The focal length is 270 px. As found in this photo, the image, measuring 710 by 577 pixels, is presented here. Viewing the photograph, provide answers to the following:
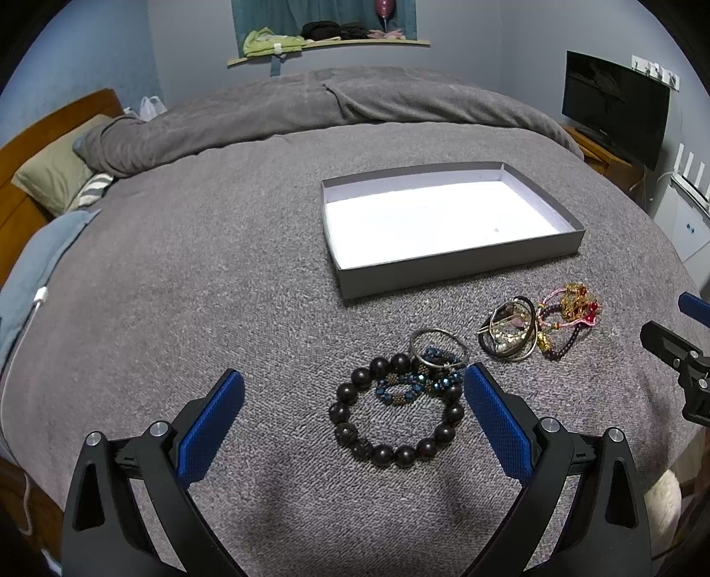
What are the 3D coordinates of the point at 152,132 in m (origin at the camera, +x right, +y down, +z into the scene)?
(-0.802, -0.637, 0.719)

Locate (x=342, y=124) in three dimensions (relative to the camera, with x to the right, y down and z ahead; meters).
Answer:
(-0.034, -0.471, 0.657)

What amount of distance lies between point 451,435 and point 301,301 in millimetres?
172

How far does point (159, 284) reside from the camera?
294mm

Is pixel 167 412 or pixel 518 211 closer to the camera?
pixel 167 412

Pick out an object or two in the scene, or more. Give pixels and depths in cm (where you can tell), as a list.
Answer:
- TV (617, 106)
- white cable (40, 297)
- dark wooden bead bracelet (382, 453)
- rolled grey duvet (333, 106): 63.8 cm
- silver bangle (435, 331)
- empty grey tray (457, 266): 23.0 cm

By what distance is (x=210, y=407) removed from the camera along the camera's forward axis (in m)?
0.08

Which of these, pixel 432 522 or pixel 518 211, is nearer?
pixel 432 522

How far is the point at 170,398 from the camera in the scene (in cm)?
18.4

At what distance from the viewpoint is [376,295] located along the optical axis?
241 mm

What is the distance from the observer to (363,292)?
23.4 centimetres

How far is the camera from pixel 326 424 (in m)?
0.17

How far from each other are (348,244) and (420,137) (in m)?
0.43

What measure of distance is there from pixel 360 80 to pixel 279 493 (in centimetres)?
106.9

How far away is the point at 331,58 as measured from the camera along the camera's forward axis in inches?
61.36

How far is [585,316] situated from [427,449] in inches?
7.71

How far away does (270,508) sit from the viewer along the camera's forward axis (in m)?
0.14
